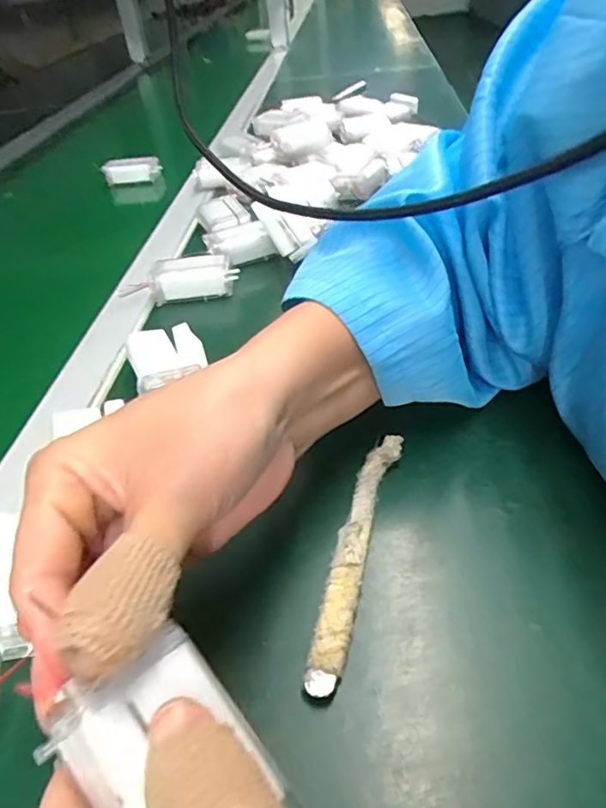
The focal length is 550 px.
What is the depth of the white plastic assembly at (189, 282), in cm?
42.1
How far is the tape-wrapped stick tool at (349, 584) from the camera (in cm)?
23.1
